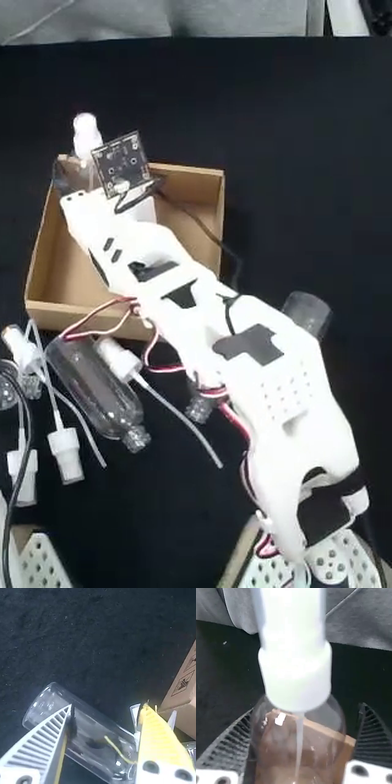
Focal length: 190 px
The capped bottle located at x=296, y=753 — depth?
9.4 centimeters

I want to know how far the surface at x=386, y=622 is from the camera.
22.8 centimeters

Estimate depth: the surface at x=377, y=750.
8.7 centimeters

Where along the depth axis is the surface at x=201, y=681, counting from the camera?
24.1 centimeters

